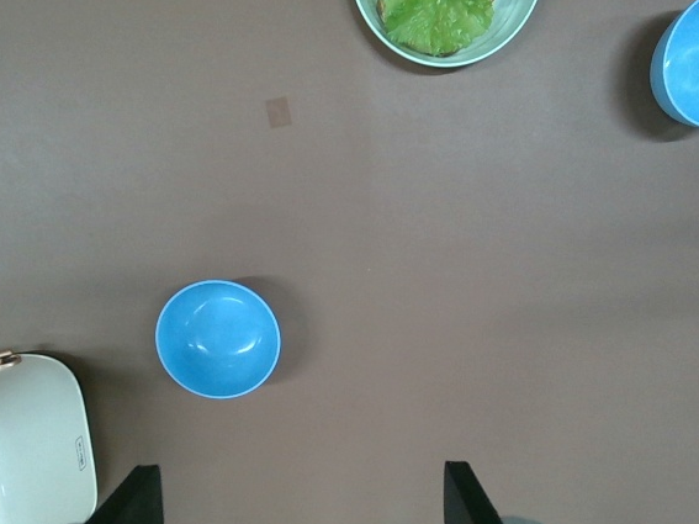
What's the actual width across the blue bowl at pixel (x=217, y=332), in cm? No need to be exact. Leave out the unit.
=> 13
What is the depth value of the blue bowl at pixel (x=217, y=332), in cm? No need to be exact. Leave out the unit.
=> 56
